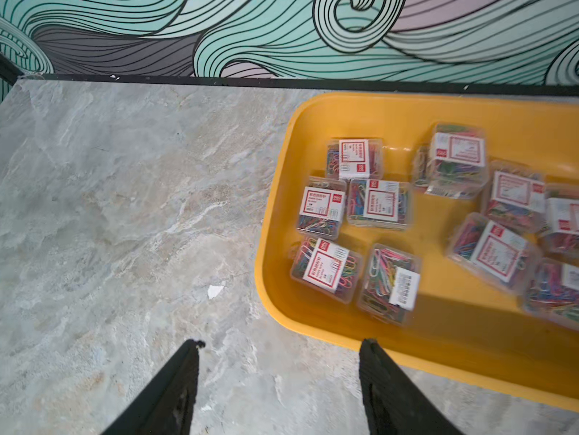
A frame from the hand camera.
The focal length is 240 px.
> closer one? the point at (485, 185) / the point at (411, 82)
The point at (485, 185) is the nearer one.
> Estimate the distance from the camera to the point at (371, 52). Give it in mm. A rough figure will do.
Its depth is about 382 millimetres.
> How far does the point at (417, 66) lie from the point of view of this shot (mm)? A rough figure will do.
It's about 386 millimetres away.
> Is the point at (419, 404) nearer than 90 millimetres to the camera or not? (Y/N)
Y
> At what distance from the camera does the point at (69, 376) appear (mm)? A rough figure will do.
Around 271 millimetres.
> Depth of the point at (207, 91) from the viewer (mm)? A rough figure will do.
Its depth is about 418 millimetres.
> Not the pixel distance, the real one: how far is the point at (419, 404) from the point at (207, 91) (mm)? A rough figure will do.
Roughly 468 millimetres in a straight line.
